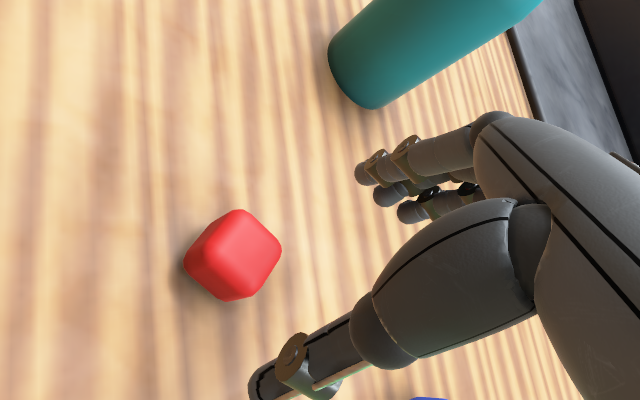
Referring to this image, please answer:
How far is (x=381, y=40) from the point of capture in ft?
0.90

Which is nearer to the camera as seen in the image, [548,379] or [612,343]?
[612,343]

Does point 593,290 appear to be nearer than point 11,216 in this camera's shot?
Yes

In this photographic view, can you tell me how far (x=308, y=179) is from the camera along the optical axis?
26.3 cm

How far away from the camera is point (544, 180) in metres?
0.08

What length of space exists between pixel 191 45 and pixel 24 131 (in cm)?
10.3

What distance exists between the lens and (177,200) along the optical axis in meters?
0.20

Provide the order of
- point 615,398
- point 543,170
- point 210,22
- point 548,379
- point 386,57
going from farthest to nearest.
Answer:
point 548,379 > point 386,57 > point 210,22 > point 543,170 > point 615,398

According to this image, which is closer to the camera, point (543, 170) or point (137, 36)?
point (543, 170)

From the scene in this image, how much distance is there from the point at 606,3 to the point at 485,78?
565mm

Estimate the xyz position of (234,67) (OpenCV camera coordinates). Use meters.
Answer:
(-0.053, -0.082, 0.252)

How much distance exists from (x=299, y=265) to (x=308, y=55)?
15.8cm

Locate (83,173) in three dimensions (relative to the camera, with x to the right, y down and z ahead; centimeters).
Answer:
(-10.5, -1.2, 18.0)

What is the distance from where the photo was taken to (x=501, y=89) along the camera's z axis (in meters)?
0.52

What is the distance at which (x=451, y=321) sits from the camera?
0.08 m

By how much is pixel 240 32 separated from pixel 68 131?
129 millimetres

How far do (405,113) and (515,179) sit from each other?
0.936 feet

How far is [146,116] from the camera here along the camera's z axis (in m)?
0.21

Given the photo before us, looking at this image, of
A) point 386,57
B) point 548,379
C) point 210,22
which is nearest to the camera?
point 210,22

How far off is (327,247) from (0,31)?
0.19 meters

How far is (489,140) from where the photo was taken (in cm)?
10.0

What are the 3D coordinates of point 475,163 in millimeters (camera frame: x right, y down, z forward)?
(40, -9, 104)

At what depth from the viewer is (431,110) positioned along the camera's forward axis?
0.39 m
